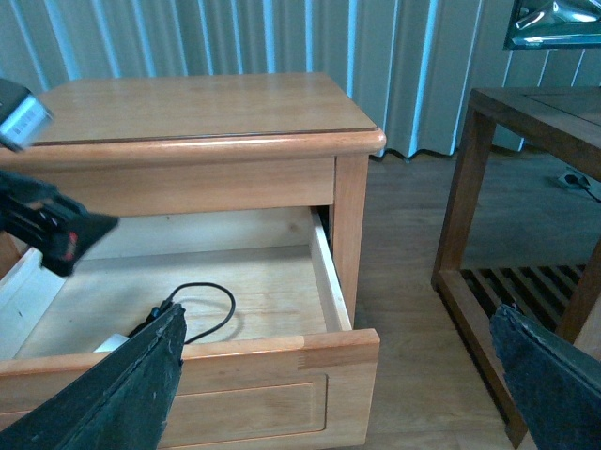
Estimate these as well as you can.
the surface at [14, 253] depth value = 435 mm.
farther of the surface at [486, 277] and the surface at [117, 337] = The surface at [486, 277].
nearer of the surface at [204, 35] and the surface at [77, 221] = The surface at [77, 221].
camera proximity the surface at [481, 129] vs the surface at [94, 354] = The surface at [94, 354].
